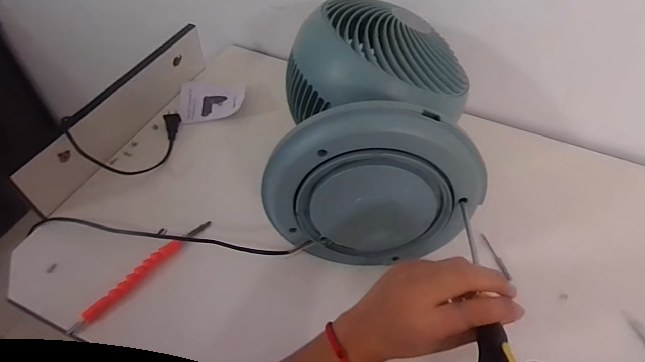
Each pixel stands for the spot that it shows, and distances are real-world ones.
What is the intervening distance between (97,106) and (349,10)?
39.3cm

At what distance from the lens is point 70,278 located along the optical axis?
1.748ft

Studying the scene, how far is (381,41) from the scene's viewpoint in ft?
1.581

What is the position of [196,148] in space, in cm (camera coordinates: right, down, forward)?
(-20.4, -5.2, 65.8)

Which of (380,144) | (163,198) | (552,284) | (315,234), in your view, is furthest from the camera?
(163,198)

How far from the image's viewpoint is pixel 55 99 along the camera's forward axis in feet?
3.822

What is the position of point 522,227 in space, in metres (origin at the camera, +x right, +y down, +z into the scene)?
(0.292, 0.068, 0.592)

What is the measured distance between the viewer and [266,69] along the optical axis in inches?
36.19

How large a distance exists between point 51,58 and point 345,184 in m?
1.089

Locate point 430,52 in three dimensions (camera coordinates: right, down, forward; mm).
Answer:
(134, -159, 501)

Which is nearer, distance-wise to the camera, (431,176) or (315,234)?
(431,176)

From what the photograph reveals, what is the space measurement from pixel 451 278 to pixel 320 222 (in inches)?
7.14

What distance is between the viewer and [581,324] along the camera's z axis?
20.03 inches

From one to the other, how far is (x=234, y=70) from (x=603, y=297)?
75.8cm

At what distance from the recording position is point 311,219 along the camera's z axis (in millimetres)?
465

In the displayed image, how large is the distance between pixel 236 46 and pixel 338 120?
0.566 metres

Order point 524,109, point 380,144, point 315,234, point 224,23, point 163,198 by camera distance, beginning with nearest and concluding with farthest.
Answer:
point 380,144 → point 315,234 → point 163,198 → point 524,109 → point 224,23

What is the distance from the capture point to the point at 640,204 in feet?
2.042

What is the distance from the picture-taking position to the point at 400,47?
480 mm

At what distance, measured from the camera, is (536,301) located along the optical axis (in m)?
0.529

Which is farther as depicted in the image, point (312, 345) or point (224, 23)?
point (224, 23)

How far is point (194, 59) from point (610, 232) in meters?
0.753

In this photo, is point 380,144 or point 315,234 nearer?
point 380,144
